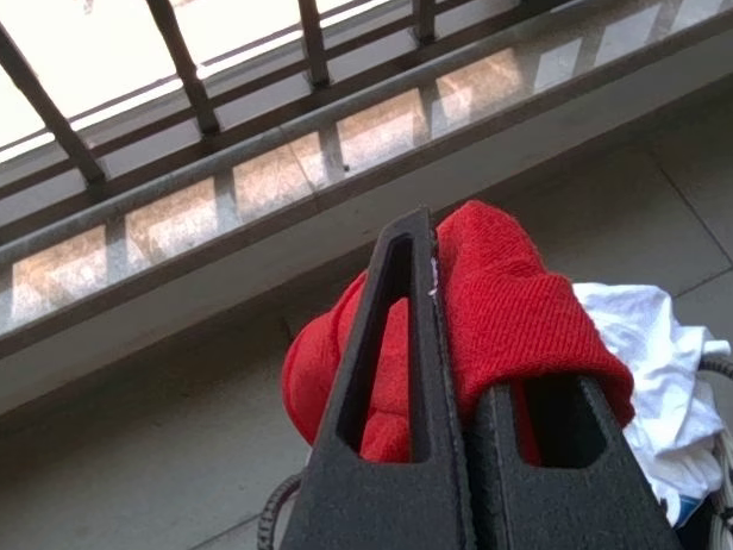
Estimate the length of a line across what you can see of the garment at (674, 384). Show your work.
True size ~ 18.8 cm
Endpoints: (640, 285), (712, 492)
Size in the image = sqrt((712 - 640)**2 + (492 - 285)**2) = 219 px
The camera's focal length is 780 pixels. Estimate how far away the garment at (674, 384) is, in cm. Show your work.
Depth = focal length * true size / size in the image = 780 * 18.8 / 219 = 67.0 cm
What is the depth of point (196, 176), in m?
0.88
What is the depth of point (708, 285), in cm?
110.8
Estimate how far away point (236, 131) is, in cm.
86.2
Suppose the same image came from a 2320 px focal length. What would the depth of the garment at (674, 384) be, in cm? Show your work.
Depth = focal length * true size / size in the image = 2320 * 18.8 / 219 = 199.2 cm
